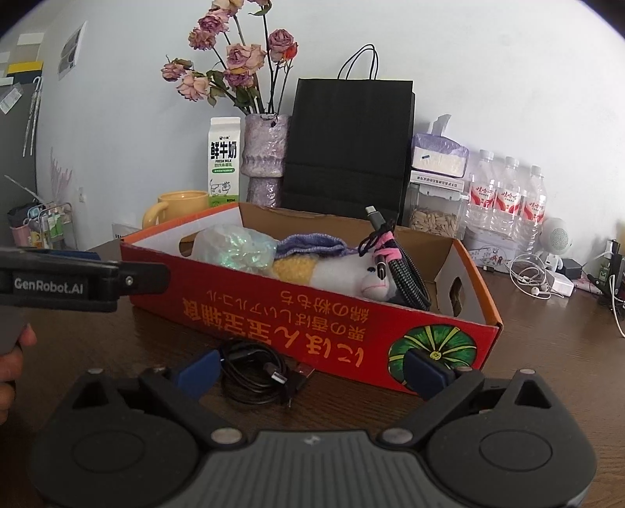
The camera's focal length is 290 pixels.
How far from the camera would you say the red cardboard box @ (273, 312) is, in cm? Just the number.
19.9
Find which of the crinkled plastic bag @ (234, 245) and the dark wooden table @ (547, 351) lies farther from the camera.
dark wooden table
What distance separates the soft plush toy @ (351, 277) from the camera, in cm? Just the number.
22.6
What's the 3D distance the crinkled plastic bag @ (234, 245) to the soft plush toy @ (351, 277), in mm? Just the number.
93
